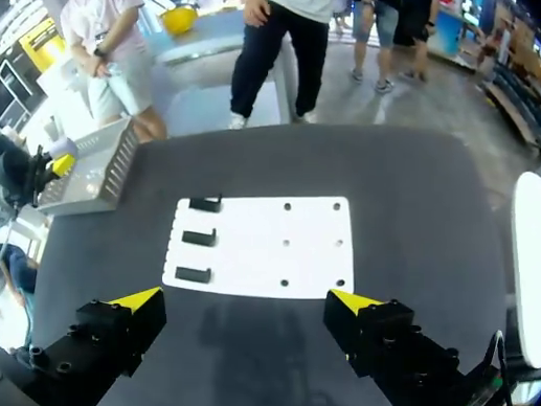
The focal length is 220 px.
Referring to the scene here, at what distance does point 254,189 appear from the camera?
38.1cm

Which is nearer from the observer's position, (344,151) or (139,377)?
(139,377)

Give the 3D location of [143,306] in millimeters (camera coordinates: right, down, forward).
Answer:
(-54, 44, 77)

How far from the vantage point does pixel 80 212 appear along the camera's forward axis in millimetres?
401

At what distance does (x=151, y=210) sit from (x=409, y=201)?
0.479m

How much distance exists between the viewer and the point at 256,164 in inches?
15.99

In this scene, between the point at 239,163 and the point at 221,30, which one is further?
the point at 221,30

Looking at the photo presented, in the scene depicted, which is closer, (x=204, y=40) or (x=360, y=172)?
(x=360, y=172)

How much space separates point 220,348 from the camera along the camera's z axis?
0.262 metres

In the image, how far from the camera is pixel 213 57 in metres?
2.131

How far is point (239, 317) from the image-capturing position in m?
0.284

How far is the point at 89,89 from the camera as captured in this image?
77.1 cm

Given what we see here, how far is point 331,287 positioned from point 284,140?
0.284 m

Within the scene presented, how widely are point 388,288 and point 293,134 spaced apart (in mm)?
330

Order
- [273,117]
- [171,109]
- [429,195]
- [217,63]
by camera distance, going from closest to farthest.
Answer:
[429,195]
[273,117]
[171,109]
[217,63]

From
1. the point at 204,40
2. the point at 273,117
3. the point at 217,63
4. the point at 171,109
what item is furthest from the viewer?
the point at 217,63

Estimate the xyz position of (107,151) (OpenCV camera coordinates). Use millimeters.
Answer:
(-473, -161, 509)

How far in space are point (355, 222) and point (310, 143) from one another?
17.6 cm

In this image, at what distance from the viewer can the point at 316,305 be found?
11.06 inches

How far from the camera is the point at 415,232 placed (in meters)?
0.307

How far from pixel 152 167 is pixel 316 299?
424mm

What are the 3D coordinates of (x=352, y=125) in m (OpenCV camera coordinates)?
(0.175, -0.167, 0.431)

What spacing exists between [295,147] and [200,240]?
24.4 cm
